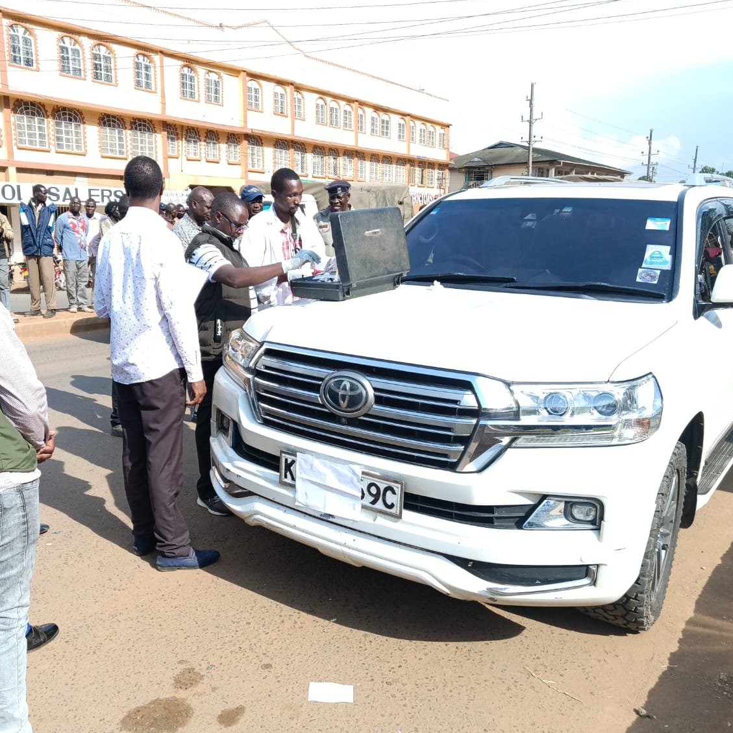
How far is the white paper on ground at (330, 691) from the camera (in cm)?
275.0
